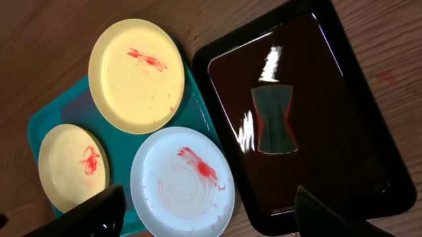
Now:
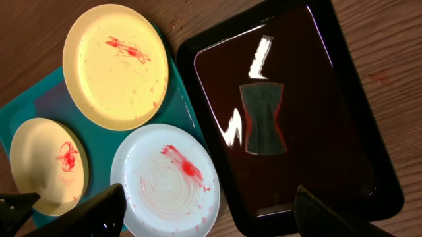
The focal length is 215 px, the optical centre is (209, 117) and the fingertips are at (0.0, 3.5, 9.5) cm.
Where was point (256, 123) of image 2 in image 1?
[268, 124]
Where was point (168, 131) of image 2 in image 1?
[184, 134]
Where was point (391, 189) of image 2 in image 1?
[403, 186]
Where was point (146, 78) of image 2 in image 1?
[164, 85]
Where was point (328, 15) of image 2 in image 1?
[333, 21]
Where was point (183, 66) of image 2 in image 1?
[198, 72]
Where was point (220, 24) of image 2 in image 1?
[232, 33]
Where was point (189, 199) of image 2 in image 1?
[205, 199]
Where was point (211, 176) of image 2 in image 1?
[225, 176]
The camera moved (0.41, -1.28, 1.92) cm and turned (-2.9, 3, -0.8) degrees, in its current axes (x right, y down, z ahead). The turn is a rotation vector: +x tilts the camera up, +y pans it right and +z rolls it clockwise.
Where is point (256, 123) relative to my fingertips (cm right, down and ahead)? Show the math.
In image 1: (268, 124)
Lens distortion: small
With the camera's turn undone = (268, 124) rotated by (2.9, -3, 0.8) degrees = (256, 114)
Disparity in y = 114 - 123 = -9 px, too small to triangulate
Depth ~ 28.9 cm
Right of the camera = (x - centre x) * depth / focal length = (256 - 209) * 28.9 / 215 = 6.3 cm
Down from the camera = (y - centre y) * depth / focal length = (123 - 117) * 28.9 / 215 = 0.8 cm
Offset = (right, down, depth) - fingertips = (6.3, 0.8, 28.9) - (0.0, 3.5, 9.5) = (6.3, -2.7, 19.4) cm
Between the fingers? no
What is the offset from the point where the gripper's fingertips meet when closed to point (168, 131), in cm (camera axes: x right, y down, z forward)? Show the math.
In image 1: (184, 134)
Lens distortion: small
With the camera's turn undone = (184, 134) rotated by (2.9, -3, 0.8) degrees = (172, 123)
Disparity in y = 123 - 131 = -8 px, too small to triangulate
Depth ~ 31.9 cm
Right of the camera = (x - centre x) * depth / focal length = (168 - 209) * 31.9 / 215 = -6.1 cm
Down from the camera = (y - centre y) * depth / focal length = (131 - 117) * 31.9 / 215 = 2.1 cm
Offset = (right, down, depth) - fingertips = (-6.1, 2.1, 31.9) - (0.0, 3.5, 9.5) = (-6.1, -1.4, 22.4) cm
Between the fingers? no
